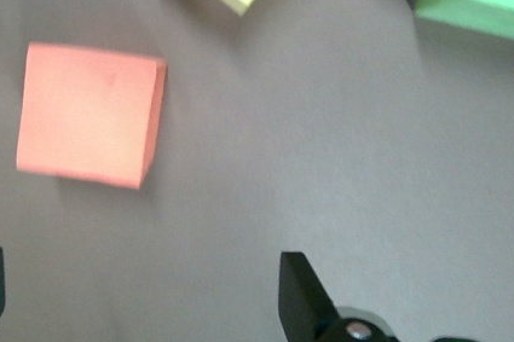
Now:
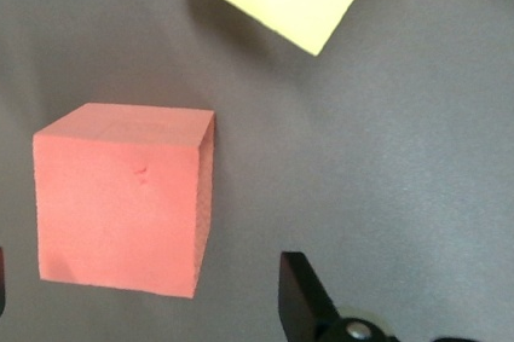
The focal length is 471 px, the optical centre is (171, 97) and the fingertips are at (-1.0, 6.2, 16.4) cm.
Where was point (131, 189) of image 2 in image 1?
[100, 94]
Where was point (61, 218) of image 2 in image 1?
[40, 114]
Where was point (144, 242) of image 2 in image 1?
[106, 138]
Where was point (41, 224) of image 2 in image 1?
[24, 117]
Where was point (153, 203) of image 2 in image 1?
[116, 107]
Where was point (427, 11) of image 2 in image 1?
[330, 0]
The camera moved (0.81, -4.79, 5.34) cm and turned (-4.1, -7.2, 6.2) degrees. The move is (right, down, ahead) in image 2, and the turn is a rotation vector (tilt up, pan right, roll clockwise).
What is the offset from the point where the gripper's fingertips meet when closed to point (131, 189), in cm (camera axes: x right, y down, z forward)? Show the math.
In image 1: (100, 94)
Lens distortion: small
Corrected for the turn = (100, 94) rotated by (4.1, 7.2, -6.2) degrees = (158, 65)
Disparity in y = 65 - 189 = -124 px
Pixels from centre = 65 - 97 = -32 px
Depth = (focal length * move down - pixels from centre * move ahead) / disparity = (471 * (-4.79) - (-32) * 5.34) / (-124) = (-2256.09 - (-170.88)) / (-124) = -2085.21 / (-124) = 16.8 cm
Right of the camera = (x - centre x) * depth / focal length = (131 - 171) * 16.8 / 471 = -1.4 cm
Down from the camera = (y - centre y) * depth / focal length = (189 - 97) * 16.8 / 471 = 3.3 cm
From the fingertips = (right, down, depth) - fingertips = (-1.4, 3.3, 16.8) - (-1.0, 6.2, 16.4) = (-0.4, -2.9, 0.4) cm
Between the fingers? no
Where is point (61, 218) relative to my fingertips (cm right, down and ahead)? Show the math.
In image 1: (40, 114)
Lens distortion: small
Corrected for the turn = (40, 114) rotated by (4.1, 7.2, -6.2) degrees = (103, 91)
Disparity in y = 91 - 218 = -127 px
Pixels from centre = 91 - 97 = -6 px
Depth = (focal length * move down - pixels from centre * move ahead) / disparity = (471 * (-4.79) - (-6) * 5.34) / (-127) = (-2256.09 - (-32.04)) / (-127) = -2224.05 / (-127) = 17.5 cm
Right of the camera = (x - centre x) * depth / focal length = (61 - 171) * 17.5 / 471 = -4.1 cm
Down from the camera = (y - centre y) * depth / focal length = (218 - 97) * 17.5 / 471 = 4.5 cm
From the fingertips = (right, down, depth) - fingertips = (-4.1, 4.5, 17.5) - (-1.0, 6.2, 16.4) = (-3.1, -1.7, 1.1) cm
Between the fingers? maybe
